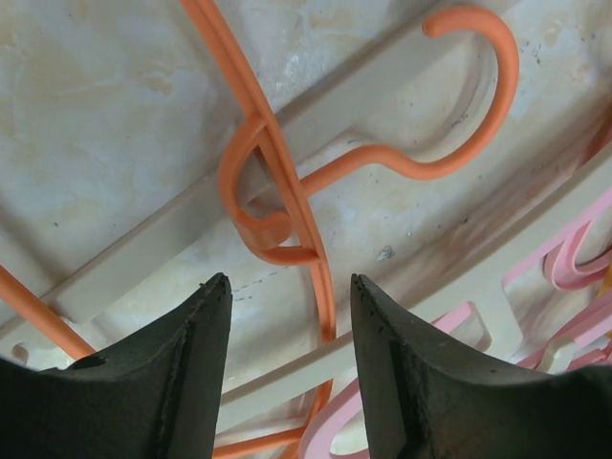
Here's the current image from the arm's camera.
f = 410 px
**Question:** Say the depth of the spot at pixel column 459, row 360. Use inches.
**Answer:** 2.9 in

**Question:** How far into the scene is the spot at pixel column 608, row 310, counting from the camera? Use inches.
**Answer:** 9.7 in

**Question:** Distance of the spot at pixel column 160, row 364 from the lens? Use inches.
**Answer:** 2.8 in

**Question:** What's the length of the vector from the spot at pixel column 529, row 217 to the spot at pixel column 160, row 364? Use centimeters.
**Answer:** 16.7 cm

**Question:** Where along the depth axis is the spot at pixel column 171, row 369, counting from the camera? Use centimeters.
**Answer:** 7.5 cm

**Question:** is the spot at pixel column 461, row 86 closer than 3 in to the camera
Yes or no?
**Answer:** No

